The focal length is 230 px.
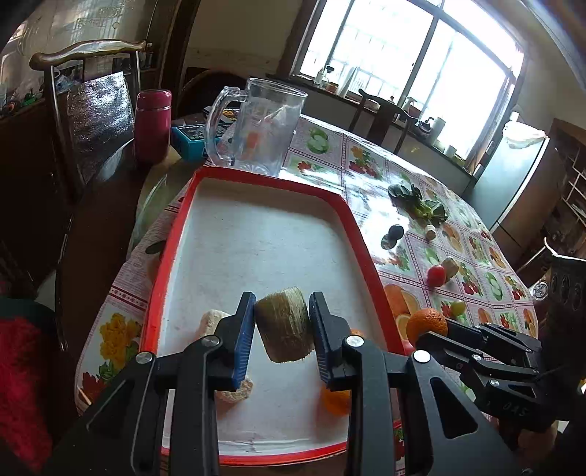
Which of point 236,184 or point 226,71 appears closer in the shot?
point 236,184

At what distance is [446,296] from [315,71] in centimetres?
175.1

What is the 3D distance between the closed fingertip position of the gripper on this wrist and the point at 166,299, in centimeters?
10.1

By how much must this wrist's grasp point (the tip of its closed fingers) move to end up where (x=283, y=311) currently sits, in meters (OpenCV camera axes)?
(0.001, -0.001, -0.027)

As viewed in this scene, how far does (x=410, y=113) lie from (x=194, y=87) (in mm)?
1680

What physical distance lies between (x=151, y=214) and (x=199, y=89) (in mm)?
1686

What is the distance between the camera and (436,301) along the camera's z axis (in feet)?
0.881

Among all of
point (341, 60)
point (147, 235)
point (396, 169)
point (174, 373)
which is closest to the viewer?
point (174, 373)

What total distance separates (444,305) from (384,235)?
5.98 inches

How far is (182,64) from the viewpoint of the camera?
45.83 inches

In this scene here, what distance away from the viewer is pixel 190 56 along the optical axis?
3.932 ft

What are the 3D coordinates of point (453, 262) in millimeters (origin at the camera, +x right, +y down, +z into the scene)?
(296, 38, 307)

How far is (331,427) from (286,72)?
5.835 feet

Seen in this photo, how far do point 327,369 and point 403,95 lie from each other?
6.282ft

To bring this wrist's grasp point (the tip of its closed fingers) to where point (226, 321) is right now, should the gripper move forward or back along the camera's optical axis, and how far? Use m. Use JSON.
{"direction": "back", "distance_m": 0.036}

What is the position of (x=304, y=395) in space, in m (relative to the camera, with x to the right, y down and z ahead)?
(0.018, 0.121, 0.146)

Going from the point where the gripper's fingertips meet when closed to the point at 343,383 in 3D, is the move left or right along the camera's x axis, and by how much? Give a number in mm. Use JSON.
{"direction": "right", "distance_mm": 22}

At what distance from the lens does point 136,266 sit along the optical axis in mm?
180

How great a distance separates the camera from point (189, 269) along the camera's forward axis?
0.641ft

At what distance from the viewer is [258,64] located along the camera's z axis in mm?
1264

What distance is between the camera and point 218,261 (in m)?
0.212

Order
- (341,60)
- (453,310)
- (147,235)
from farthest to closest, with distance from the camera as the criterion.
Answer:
(341,60), (453,310), (147,235)

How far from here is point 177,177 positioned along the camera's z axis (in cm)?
29.5

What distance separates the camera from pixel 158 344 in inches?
5.42

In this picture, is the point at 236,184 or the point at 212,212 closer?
the point at 212,212

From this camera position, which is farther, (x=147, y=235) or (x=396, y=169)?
(x=396, y=169)

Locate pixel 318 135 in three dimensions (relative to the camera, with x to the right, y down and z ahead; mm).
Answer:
(81, -234, 462)
